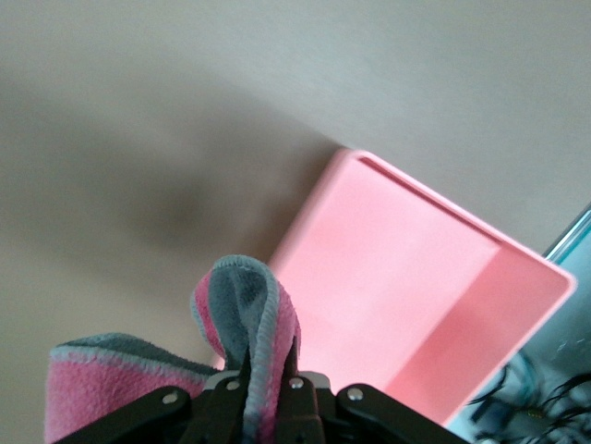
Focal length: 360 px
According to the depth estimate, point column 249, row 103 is 14 inches from the camera.
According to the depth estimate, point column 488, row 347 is 15 inches from the camera.
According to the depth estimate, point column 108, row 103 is 14 inches from the camera.
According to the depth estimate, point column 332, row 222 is 16 inches from the camera.
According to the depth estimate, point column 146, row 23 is 13 inches from the camera.
